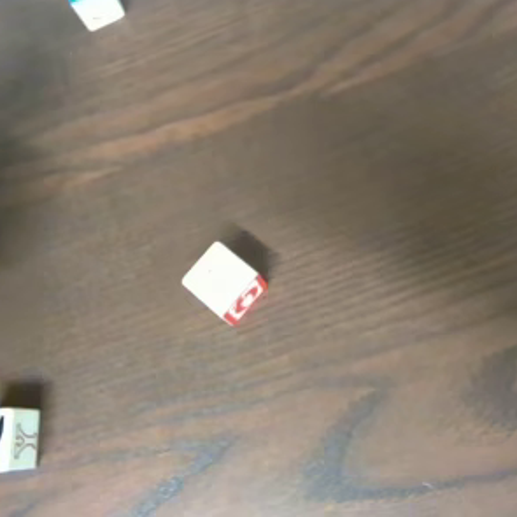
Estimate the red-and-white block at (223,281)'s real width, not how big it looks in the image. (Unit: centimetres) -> 3.8 centimeters
